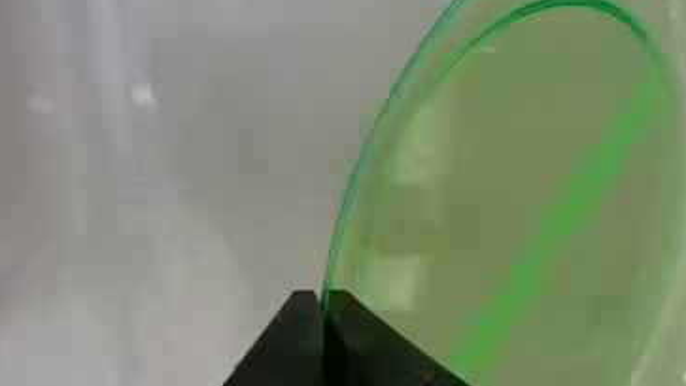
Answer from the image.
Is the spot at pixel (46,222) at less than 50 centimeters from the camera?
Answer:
yes
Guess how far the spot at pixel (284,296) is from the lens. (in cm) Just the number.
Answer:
23.3
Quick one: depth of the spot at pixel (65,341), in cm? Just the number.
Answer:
22.0
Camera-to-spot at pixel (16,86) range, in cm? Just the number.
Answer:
19.8
